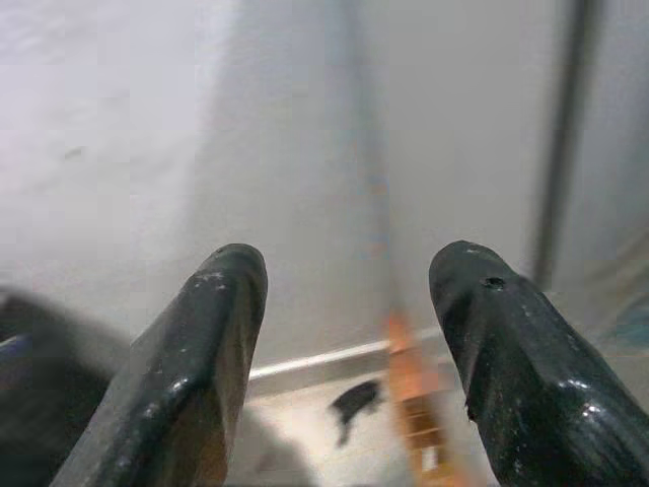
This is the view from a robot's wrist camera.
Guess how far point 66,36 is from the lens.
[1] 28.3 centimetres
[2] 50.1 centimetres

[2] 50.1 centimetres

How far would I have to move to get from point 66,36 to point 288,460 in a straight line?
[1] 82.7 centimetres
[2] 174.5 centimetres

[1] 82.7 centimetres

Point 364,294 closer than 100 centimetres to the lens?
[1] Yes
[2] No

[1] Yes

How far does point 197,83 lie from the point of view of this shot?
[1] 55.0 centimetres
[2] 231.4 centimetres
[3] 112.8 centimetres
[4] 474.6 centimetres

[1] 55.0 centimetres

